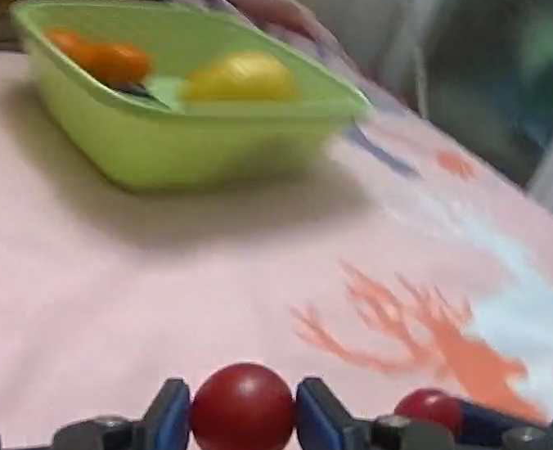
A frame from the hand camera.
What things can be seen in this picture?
There is a green basket with orange and yellow items in it, a patterned cloth, two round red objects and a dark gripper.

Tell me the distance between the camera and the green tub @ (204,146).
about 277 mm

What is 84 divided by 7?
84 divided by 7 is 12.

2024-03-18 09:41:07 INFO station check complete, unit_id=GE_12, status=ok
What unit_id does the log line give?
GE_12

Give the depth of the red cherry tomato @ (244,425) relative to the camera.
about 132 mm

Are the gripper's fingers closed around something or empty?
The fingers are closed around a round red object.

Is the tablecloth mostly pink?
Yes, mostly pink.

